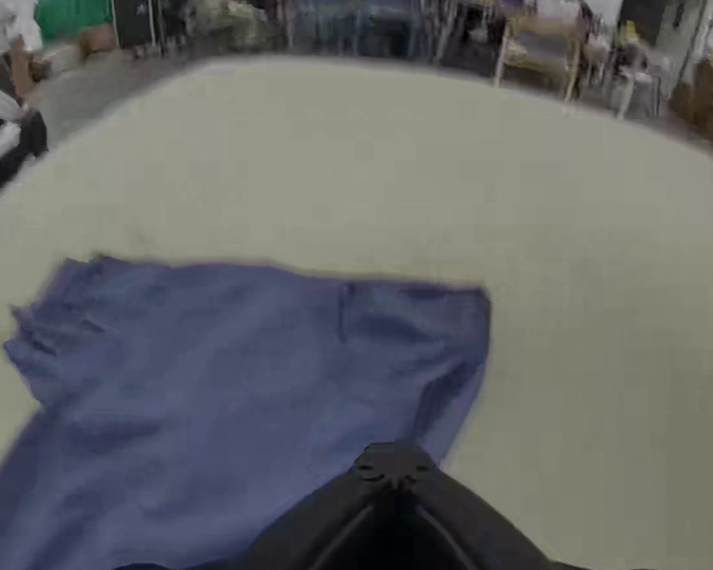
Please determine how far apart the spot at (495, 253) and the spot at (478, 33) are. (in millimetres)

4388

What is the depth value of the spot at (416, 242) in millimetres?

381

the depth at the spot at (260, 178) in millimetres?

472

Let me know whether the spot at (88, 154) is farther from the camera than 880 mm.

No.

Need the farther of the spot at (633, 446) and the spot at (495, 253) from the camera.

spot at (495, 253)

